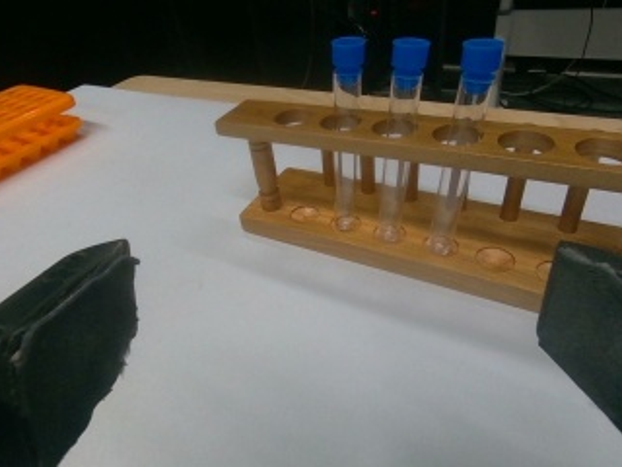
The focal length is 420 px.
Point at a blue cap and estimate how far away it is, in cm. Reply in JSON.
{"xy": [481, 49], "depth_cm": 17.2}
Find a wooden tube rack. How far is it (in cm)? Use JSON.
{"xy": [586, 160], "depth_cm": 16.9}
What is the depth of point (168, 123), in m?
0.483
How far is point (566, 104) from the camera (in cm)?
165.3
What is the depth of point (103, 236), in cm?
32.5
